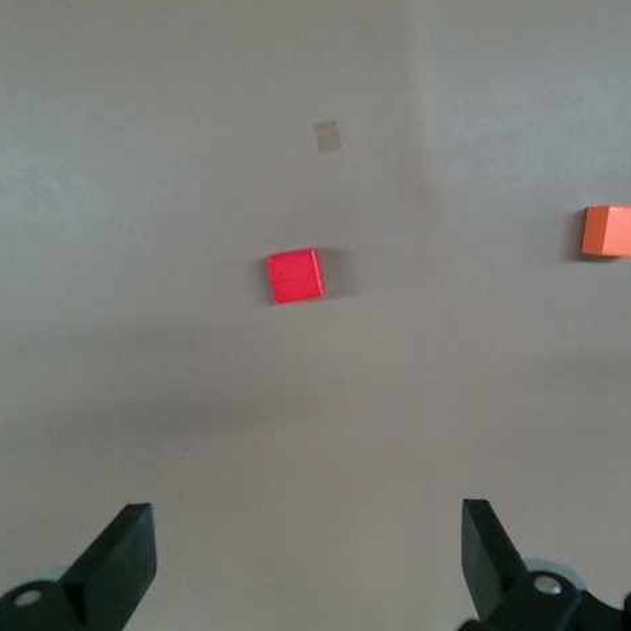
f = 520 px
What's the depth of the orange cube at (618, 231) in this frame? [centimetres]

That's 51.0 centimetres.

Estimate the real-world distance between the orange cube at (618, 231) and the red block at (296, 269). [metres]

My estimate is 0.321 metres.

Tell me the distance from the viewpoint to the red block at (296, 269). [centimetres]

I'd say 52.4 centimetres.

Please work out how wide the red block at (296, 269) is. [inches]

My estimate is 2.1 inches.

